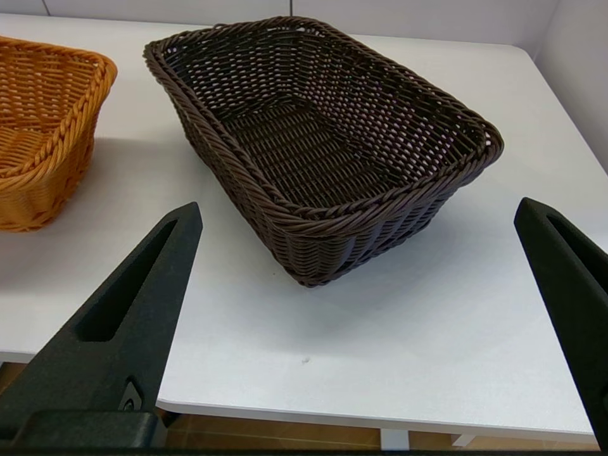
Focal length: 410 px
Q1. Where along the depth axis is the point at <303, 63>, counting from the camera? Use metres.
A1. 0.538 metres

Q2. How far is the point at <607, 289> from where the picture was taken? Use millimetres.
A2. 96 millimetres

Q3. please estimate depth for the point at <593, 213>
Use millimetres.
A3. 477 millimetres

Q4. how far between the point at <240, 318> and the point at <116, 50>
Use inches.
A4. 22.2 inches

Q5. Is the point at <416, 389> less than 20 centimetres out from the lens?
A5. nope

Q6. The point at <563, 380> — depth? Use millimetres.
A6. 320 millimetres

